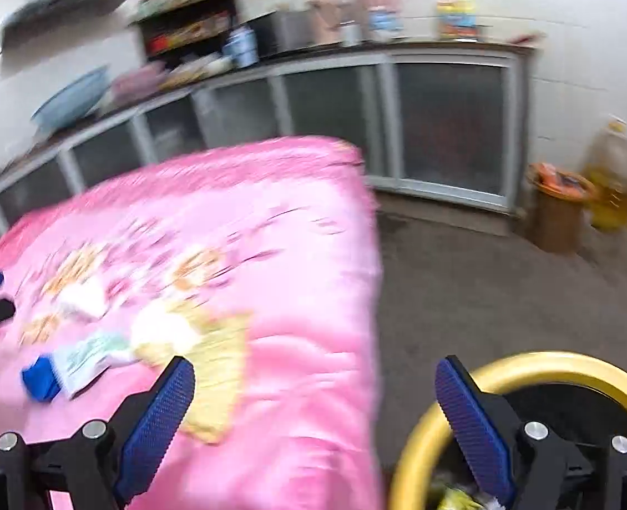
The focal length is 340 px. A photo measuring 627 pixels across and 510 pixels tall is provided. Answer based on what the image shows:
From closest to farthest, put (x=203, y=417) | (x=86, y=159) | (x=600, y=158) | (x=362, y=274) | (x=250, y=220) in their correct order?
(x=203, y=417) < (x=362, y=274) < (x=250, y=220) < (x=600, y=158) < (x=86, y=159)

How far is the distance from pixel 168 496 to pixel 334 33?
187.9 cm

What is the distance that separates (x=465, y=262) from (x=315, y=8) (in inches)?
57.35

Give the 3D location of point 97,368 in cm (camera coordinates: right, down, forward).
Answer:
(-20.4, 10.5, 26.1)

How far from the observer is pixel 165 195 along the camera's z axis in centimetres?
64.2

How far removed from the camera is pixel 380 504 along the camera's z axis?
7.40 inches

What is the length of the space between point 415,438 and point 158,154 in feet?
6.64

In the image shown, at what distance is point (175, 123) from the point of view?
1863 millimetres

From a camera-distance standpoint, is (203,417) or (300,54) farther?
(300,54)

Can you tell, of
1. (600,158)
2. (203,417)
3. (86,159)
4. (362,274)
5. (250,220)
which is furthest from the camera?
(86,159)

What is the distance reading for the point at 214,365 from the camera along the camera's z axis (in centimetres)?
26.1

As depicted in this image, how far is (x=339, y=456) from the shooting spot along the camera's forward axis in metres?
0.20

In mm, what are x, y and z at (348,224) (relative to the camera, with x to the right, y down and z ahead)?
(50, -43, 485)

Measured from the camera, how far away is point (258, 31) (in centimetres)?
158.7

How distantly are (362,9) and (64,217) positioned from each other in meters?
1.58

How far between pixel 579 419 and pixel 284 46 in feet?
6.25

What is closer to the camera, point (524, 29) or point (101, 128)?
point (524, 29)

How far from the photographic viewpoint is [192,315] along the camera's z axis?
33.0 cm

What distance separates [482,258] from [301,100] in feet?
3.42

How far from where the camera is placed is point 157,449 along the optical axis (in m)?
0.08

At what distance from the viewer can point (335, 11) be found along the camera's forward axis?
56.05 inches

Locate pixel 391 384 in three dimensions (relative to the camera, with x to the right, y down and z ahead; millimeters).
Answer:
(200, 331, 814)
